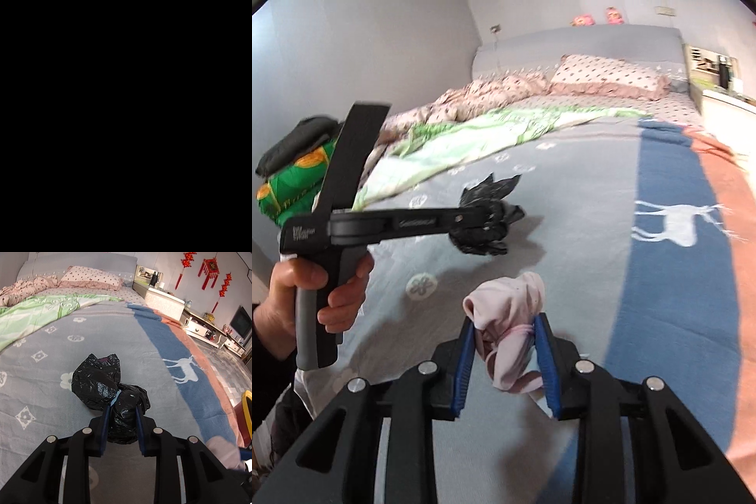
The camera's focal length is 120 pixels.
pixel (72, 400) farther than the crumpled black trash bag @ (95, 380) by: 5.0 cm
pixel (219, 365) observed depth: 163.6 cm
pixel (136, 400) distance from the crumpled black trash bag @ (95, 380): 5.3 cm
depth of pixel (181, 370): 29.0 cm
pixel (133, 444) ↔ pixel (219, 365) distance: 225.1 cm
distance camera to pixel (20, 382): 17.1 cm
range to pixel (136, 400): 12.5 cm
pixel (77, 445) camera range: 6.2 cm
